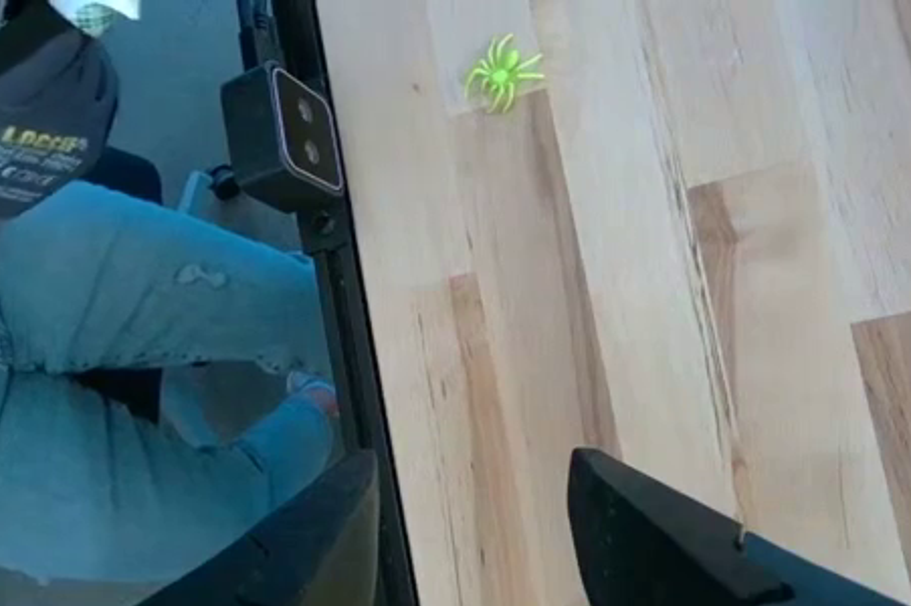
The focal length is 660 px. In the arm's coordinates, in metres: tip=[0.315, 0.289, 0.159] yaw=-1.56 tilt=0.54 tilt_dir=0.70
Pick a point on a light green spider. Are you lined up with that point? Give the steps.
Light green spider: at (499, 69)
Going straight down, the gripper lands at: (594, 428)
Offset right in the picture ~ -0.036 m
Offset up in the picture ~ 0.152 m
Picture right, in the arm's axes = (cos(yaw), sin(yaw)) = (cos(-1.56), sin(-1.56)) = (0.011, -1.000)
Picture up, in the arm's axes = (-sin(yaw), cos(yaw)) = (1.000, 0.011)
Move = offset right * picture right + offset up * picture up = -0.036 * (0.011, -1.000) + 0.152 * (1.000, 0.011) = (0.152, 0.038) m
Goal = tip + move = (0.315, 0.289) + (0.152, 0.038) = (0.467, 0.327) m
Length of the move = sqrt(0.152**2 + 0.038**2) = 0.157 m
Lined up (within 0.02 m)? 0.157 >= 0.02, so no
